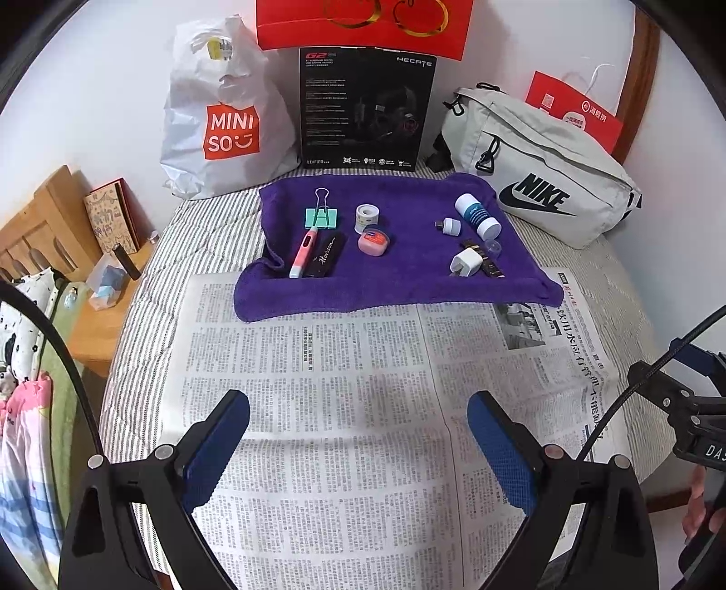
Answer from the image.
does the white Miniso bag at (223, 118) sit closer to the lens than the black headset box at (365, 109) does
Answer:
yes
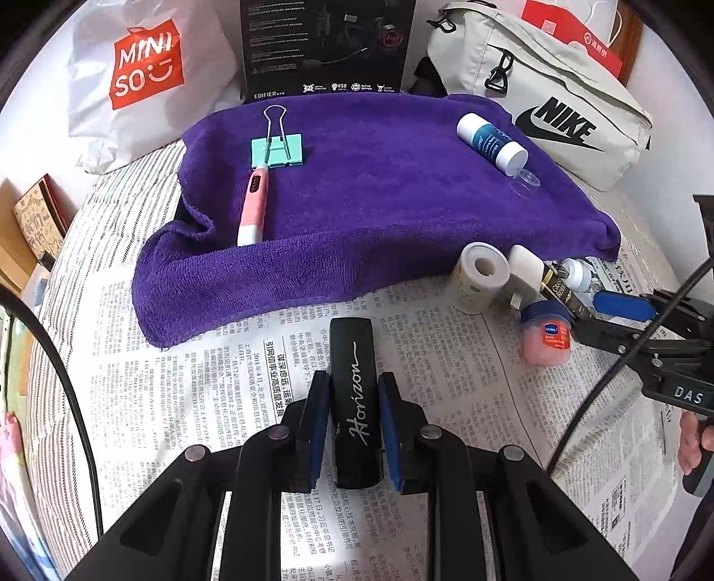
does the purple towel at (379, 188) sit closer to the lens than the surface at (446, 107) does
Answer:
yes
